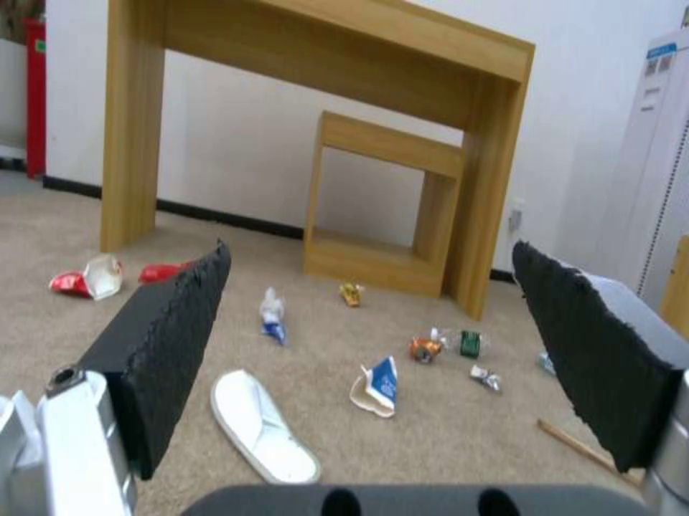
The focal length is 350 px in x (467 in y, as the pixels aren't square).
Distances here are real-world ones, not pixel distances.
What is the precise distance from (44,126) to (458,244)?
6.627ft

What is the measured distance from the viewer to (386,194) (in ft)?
6.068

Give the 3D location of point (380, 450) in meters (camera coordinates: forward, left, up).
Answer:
(0.620, -0.063, -0.260)

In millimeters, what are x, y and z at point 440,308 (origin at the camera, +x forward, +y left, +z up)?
(1353, -370, -148)

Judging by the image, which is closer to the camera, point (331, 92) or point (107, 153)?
point (107, 153)

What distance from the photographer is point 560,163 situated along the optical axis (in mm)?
1947

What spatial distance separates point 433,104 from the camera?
1.517m

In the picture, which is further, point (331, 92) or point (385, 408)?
point (331, 92)

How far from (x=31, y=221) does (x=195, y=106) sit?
29.53 inches

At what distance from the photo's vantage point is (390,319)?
1.143m

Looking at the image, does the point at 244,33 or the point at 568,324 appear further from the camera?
the point at 244,33

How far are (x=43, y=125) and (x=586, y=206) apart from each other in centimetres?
292.9

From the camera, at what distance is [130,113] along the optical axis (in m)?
1.144

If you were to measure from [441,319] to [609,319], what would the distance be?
1207 millimetres

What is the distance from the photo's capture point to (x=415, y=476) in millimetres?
588

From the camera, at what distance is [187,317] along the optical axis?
0.283ft

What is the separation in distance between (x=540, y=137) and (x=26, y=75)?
2677 millimetres

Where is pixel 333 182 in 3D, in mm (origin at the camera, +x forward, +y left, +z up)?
(1805, 66, 298)

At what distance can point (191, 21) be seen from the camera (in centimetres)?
133.1

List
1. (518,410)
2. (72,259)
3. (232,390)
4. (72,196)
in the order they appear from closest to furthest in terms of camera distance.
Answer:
(232,390), (518,410), (72,259), (72,196)

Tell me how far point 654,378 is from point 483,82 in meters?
1.563

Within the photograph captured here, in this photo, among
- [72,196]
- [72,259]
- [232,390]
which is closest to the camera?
[232,390]

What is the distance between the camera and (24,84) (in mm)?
1696
